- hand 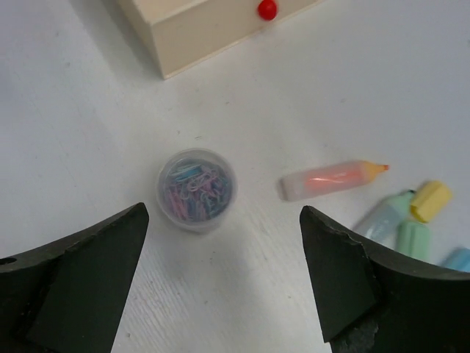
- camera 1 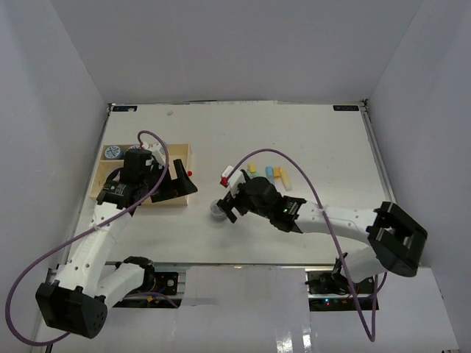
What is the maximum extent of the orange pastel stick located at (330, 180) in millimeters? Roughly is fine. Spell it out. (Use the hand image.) One hundred seven millimetres
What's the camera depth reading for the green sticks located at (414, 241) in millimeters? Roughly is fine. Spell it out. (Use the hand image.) Two hundred fifty-one millimetres
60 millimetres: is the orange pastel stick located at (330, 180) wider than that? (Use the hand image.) No
